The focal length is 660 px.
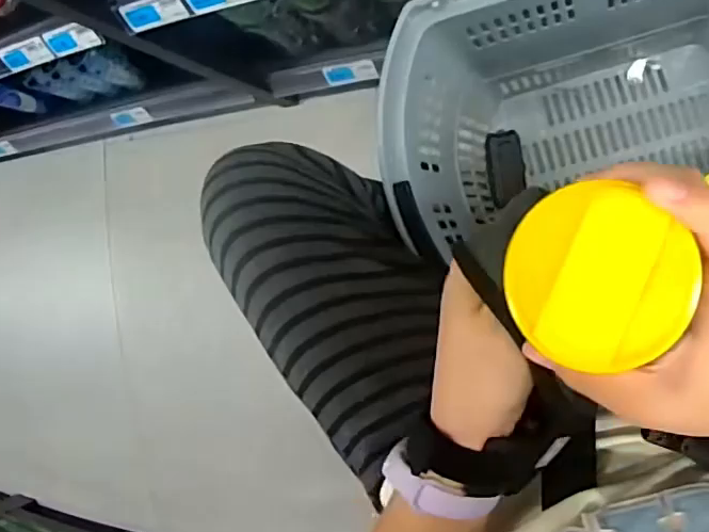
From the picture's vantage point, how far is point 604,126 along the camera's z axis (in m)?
0.86

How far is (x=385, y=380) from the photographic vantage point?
1.607ft

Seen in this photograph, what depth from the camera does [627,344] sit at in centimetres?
20.1

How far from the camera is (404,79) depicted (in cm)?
62.5

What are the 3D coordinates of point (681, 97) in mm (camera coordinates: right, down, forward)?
(454, -228, 810)

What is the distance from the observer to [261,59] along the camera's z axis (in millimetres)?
1045

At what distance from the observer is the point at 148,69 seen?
1.00m

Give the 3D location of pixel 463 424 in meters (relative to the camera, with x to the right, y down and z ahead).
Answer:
(0.047, 0.075, 0.297)

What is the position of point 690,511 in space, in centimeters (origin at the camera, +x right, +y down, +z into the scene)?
(14.7, 12.5, 26.7)

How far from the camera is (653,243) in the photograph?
7.82 inches

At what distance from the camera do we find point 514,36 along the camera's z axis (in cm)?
68.2

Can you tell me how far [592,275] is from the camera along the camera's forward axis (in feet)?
0.67
